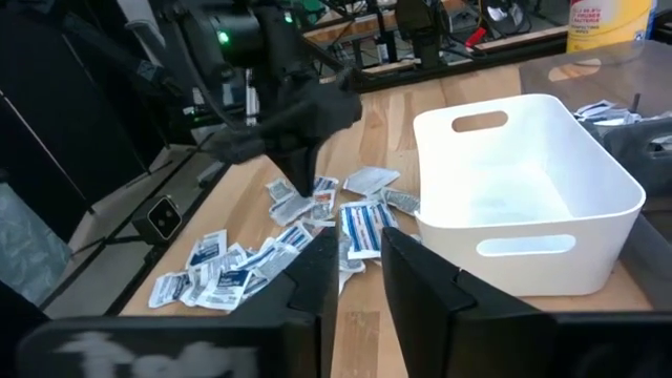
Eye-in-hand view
distance from fingertips to the blue-striped packet at (368, 215):
26 cm
the white packet at (173, 282) left or right of hand:
Left
lens-to-white packet at (173, 282) distance:
37 cm
Cam view up-or-down from the gripper axis for the white packet at (173, 282):
Down
